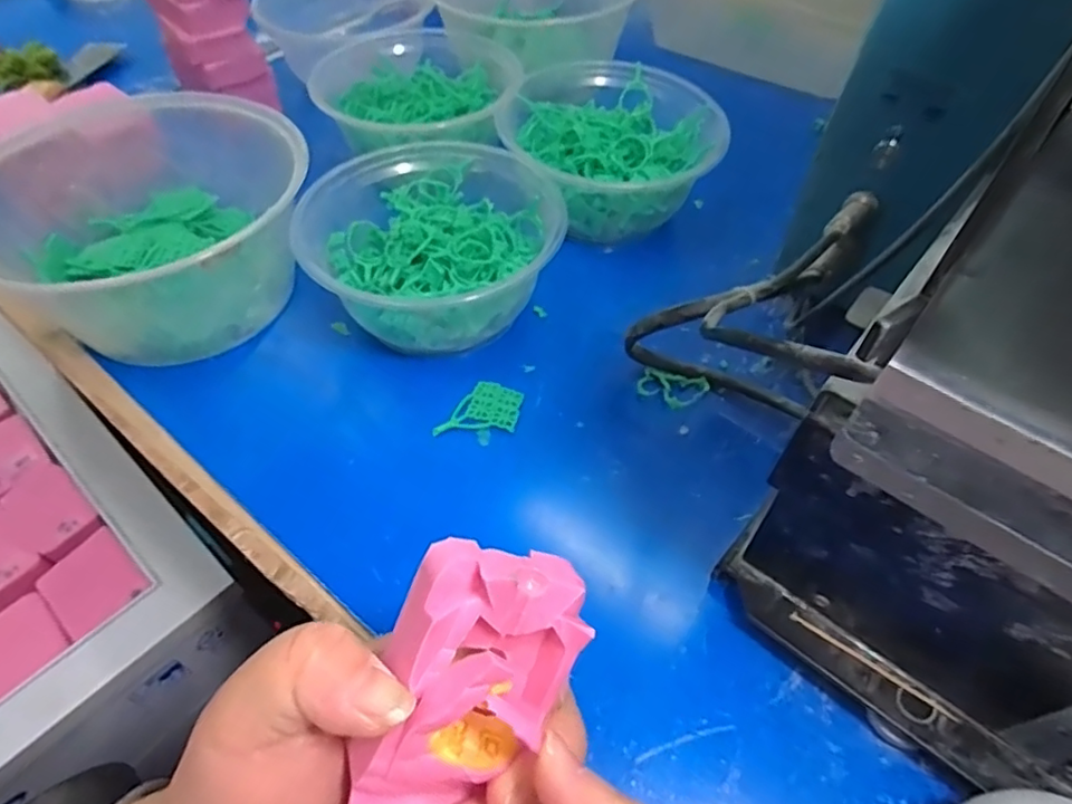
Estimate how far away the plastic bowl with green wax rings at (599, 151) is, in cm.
40.2
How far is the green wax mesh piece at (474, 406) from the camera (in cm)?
32.1
